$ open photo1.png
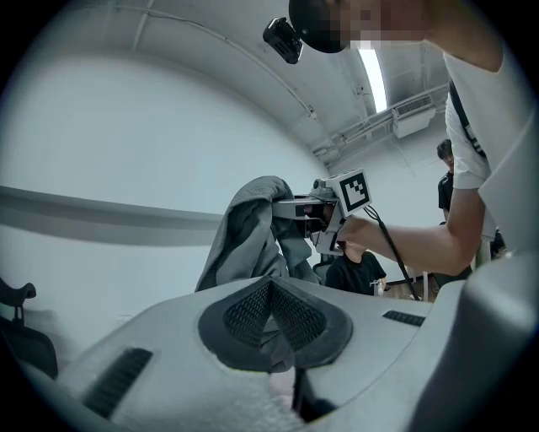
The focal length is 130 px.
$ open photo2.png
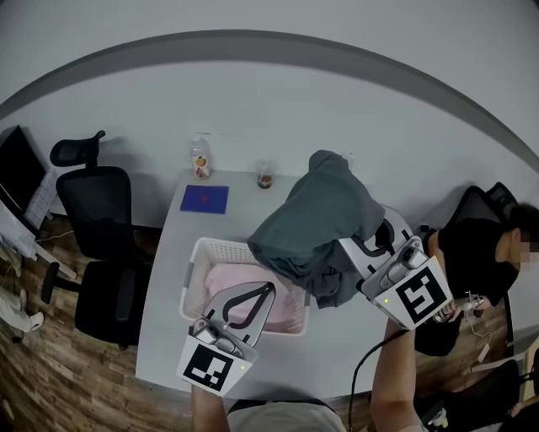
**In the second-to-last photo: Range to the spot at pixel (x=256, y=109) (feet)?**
4.6

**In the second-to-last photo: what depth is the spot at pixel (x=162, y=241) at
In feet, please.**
1.8

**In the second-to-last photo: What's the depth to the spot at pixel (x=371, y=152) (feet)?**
7.4

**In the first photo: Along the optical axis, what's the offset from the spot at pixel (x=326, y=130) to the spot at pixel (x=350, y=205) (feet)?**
-6.4

